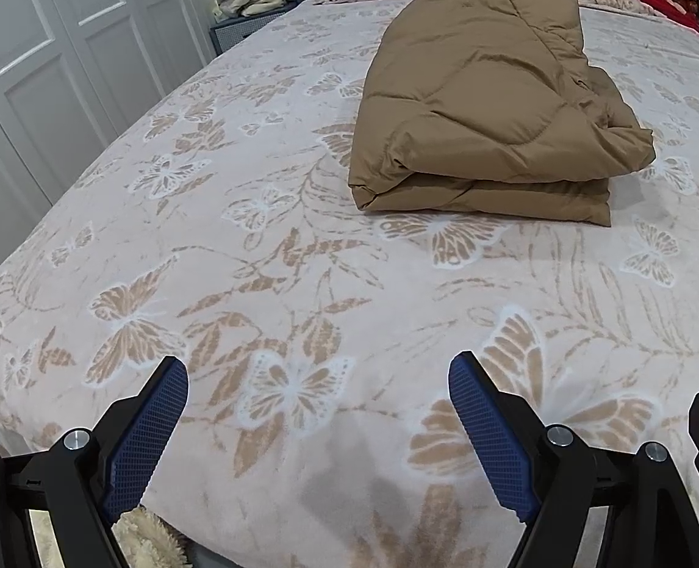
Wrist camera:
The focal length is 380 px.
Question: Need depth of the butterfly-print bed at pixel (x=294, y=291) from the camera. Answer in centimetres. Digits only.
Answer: 27.9

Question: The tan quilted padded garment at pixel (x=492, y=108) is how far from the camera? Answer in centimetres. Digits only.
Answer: 24.6

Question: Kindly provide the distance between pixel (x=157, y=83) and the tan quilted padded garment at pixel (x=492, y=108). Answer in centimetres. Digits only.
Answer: 158.4

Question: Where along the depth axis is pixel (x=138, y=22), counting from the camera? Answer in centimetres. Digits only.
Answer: 110.7

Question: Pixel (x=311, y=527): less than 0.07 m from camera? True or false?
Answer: False.

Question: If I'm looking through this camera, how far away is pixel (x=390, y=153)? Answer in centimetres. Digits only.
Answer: 26.4

